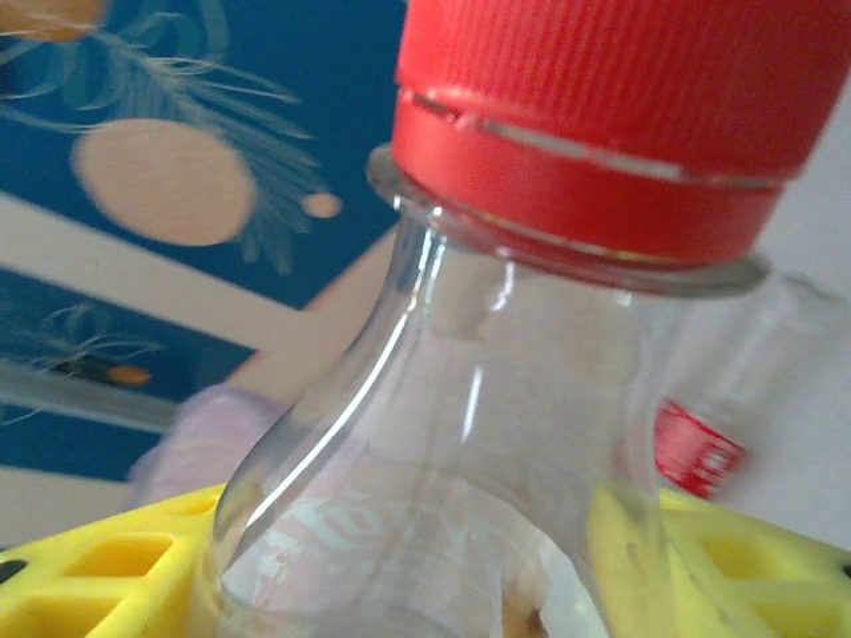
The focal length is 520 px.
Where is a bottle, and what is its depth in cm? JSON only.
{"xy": [713, 415], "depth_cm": 35.9}
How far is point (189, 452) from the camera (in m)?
0.417
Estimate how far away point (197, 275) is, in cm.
66.4
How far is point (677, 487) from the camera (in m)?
0.358
